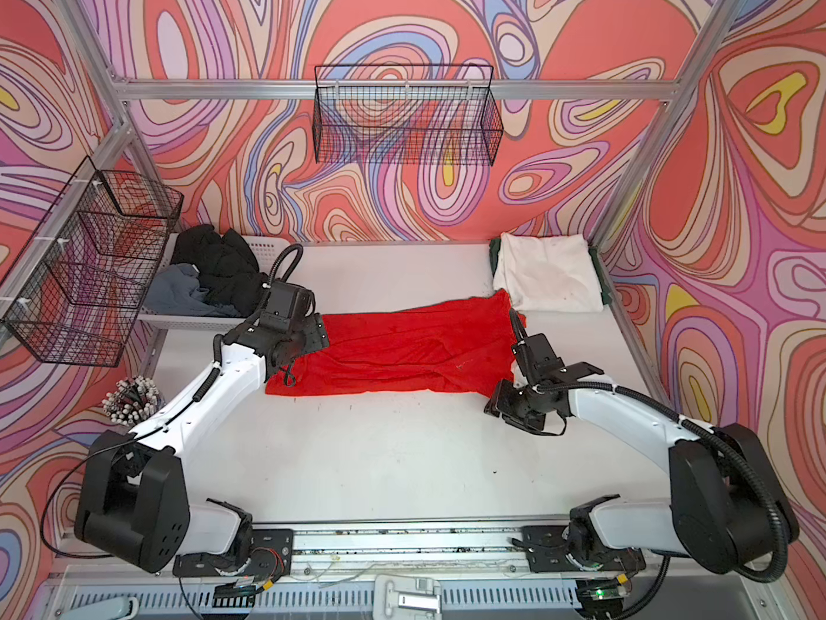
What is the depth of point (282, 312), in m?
0.66
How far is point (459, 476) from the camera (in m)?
0.84
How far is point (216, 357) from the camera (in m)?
0.55
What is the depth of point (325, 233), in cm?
126.2
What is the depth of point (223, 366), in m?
0.55
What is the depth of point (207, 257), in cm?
107.3
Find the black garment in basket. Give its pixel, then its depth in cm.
(231, 276), 100.5 cm
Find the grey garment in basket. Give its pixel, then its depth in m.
(175, 291), 1.007 m
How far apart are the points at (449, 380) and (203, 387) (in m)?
0.57
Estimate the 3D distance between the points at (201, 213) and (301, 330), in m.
0.63
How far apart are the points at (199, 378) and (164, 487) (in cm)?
14.4
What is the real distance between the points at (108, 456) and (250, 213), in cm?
87.4
